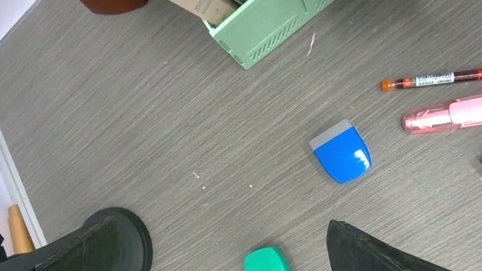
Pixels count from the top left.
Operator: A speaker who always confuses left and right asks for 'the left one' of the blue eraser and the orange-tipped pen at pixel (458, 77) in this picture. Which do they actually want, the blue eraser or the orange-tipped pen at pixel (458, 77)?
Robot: the orange-tipped pen
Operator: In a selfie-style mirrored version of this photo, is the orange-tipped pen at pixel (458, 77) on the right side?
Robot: no
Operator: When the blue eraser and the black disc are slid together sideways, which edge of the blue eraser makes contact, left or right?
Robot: left
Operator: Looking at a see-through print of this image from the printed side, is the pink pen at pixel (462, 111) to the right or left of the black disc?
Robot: right
